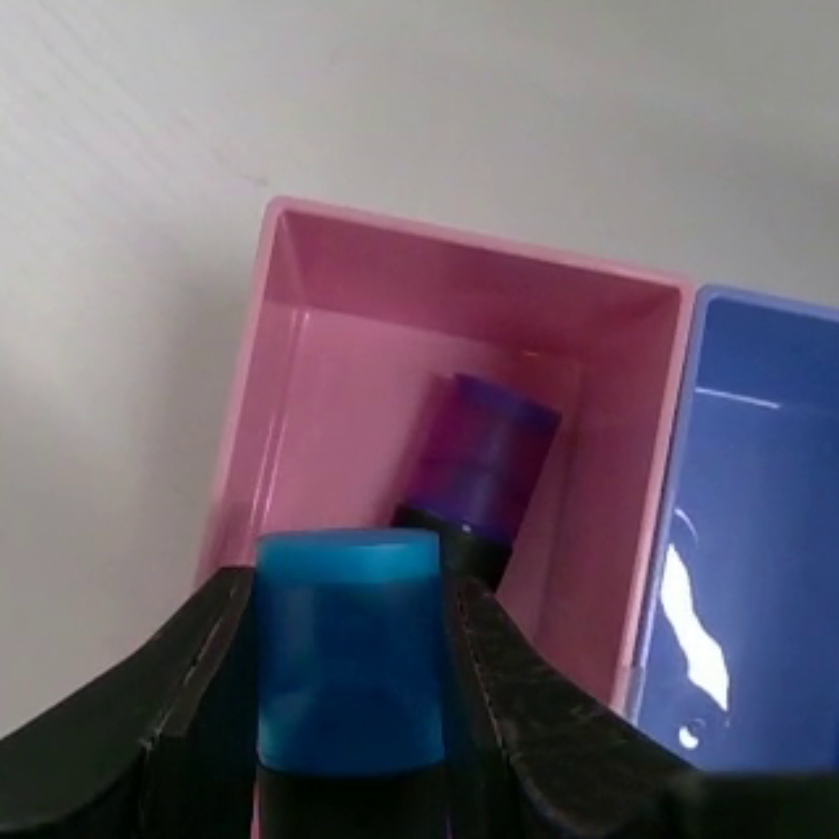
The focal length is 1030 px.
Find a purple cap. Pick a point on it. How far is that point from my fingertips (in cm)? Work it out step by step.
Where the fingertips would meet: at (354, 594), depth ≈ 14.9 cm
Purple cap: at (487, 440), depth ≈ 22.4 cm
Ahead = object depth - fingertip depth = 22.4 - 14.9 = 7.5 cm
Right of the fingertips ≈ 2.6 cm
Down from the fingertips ≈ -2.5 cm
Straight-line distance = sqrt(ahead^2 + right^2 + down^2) = sqrt(7.5^2 + 2.6^2 + (-2.5)^2) = 8.3 cm
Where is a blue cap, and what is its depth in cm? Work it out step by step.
Position in the image: (348, 610)
Edge pixels: (347, 531), (355, 773)
Size in the image = sqrt((355 - 347)^2 + (773 - 531)^2) = 242 px
Real size ≈ 3.3 cm
Distance = focal length * real size / size in the image = 1030 * 3.3 / 242 = 14.0 cm
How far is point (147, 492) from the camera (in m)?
0.241
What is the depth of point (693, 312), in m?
0.175
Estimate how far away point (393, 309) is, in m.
0.226
